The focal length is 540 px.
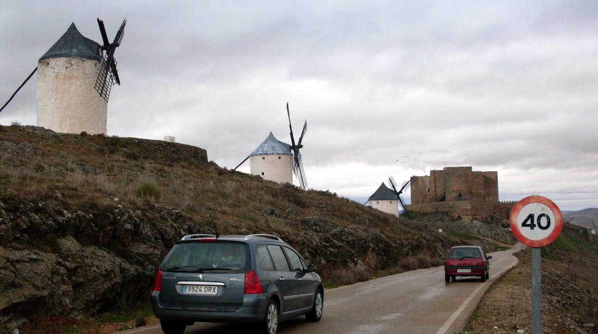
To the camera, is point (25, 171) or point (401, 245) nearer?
point (25, 171)

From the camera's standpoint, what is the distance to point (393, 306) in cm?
1314

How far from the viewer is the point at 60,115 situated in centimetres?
3462

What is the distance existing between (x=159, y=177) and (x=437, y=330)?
19.2 meters

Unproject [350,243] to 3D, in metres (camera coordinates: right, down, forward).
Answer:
(2.59, 3.81, 26.75)

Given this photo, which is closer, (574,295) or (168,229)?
(168,229)

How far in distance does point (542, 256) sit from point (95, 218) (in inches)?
1854

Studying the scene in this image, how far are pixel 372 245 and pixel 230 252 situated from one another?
20938 millimetres

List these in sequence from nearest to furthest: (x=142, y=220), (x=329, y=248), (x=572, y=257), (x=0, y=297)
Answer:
1. (x=0, y=297)
2. (x=142, y=220)
3. (x=329, y=248)
4. (x=572, y=257)

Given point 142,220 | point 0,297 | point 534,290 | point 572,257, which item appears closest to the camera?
point 534,290

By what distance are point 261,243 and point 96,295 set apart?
13.0ft

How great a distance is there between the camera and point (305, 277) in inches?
405

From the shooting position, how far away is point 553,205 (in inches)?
252

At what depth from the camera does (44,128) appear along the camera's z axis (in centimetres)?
3130

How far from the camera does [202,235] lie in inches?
369

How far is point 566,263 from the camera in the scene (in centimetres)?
4400

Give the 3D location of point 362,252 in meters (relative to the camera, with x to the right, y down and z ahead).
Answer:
(3.26, 4.39, 27.41)

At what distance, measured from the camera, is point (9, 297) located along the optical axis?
8.80m

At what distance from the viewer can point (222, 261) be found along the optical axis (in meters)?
8.51

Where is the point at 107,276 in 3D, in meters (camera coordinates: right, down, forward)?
(-3.97, 2.27, 11.10)

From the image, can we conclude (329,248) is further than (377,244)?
No

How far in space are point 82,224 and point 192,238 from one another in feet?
12.8

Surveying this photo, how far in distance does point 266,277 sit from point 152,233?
6094 millimetres
